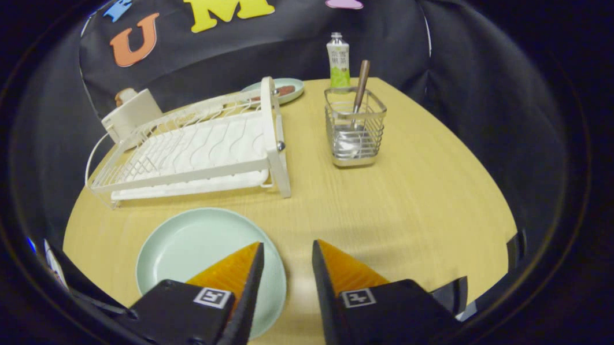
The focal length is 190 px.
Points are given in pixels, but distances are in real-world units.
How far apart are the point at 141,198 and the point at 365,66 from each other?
0.45 metres

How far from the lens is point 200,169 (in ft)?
0.63

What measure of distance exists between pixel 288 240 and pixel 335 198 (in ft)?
0.29

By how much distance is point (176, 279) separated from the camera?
0.15 meters

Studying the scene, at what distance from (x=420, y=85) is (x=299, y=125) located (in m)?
0.78

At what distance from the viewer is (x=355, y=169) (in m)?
0.28

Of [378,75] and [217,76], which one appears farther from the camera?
[378,75]

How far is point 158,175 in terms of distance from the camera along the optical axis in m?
0.19

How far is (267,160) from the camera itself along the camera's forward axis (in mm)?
197

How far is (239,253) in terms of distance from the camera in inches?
4.73

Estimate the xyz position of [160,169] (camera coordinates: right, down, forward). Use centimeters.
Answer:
(-29.4, -0.6, 29.0)

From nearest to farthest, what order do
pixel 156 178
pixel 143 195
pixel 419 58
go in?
1. pixel 156 178
2. pixel 143 195
3. pixel 419 58

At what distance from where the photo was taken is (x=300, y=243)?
0.20 m

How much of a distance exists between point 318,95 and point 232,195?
0.41 meters

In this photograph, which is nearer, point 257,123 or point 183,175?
point 183,175

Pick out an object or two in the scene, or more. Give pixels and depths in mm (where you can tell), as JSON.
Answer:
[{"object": "wooden table", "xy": [406, 201], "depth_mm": 225}, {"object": "cream-coloured container", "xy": [132, 111]}, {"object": "pale green plate", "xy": [193, 249], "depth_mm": 187}, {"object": "green label", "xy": [338, 63], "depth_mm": 395}, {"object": "wire basket", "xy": [354, 126]}, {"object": "white dish rack", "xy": [193, 152], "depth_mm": 327}]

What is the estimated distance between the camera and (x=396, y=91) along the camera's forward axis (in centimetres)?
49.3

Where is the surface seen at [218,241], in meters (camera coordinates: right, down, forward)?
(-0.106, 0.098, 0.196)
